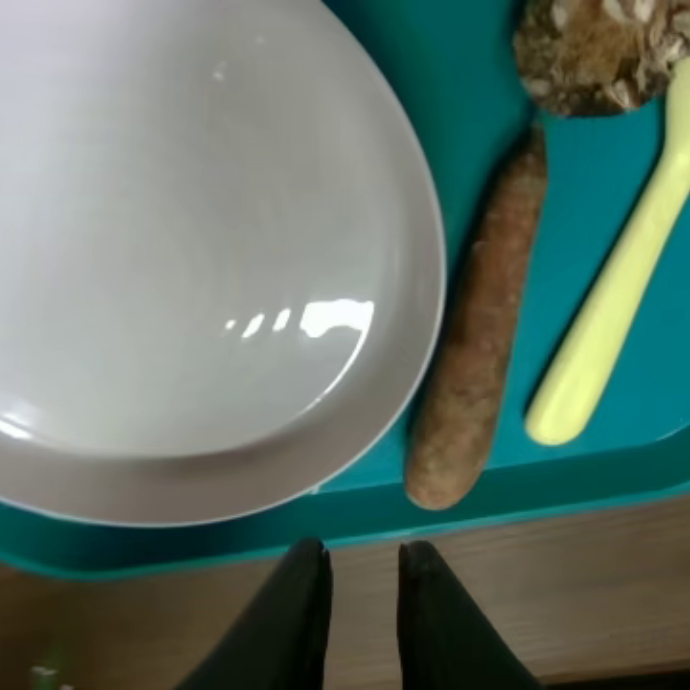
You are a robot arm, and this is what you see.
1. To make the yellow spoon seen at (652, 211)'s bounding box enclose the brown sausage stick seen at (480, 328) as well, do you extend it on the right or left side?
Left
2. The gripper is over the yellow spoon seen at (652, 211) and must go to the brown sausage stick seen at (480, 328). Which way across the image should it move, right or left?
Left
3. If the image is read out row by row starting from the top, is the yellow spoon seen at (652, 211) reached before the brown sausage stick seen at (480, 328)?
Yes
